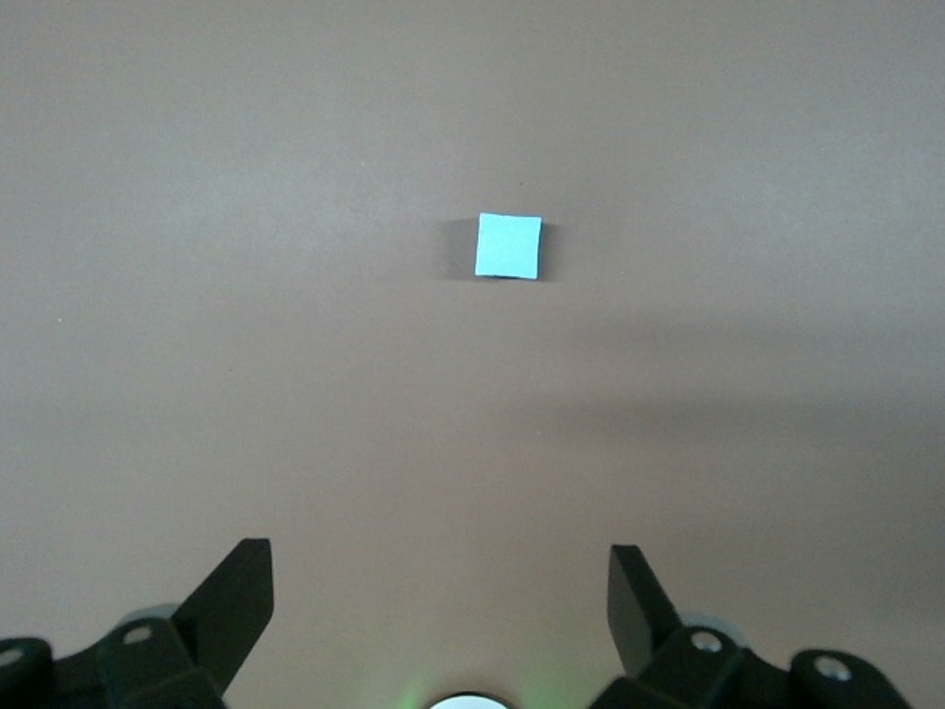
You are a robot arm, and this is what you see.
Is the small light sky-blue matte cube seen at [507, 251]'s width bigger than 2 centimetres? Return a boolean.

true

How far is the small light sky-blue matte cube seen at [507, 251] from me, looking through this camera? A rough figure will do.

55 centimetres

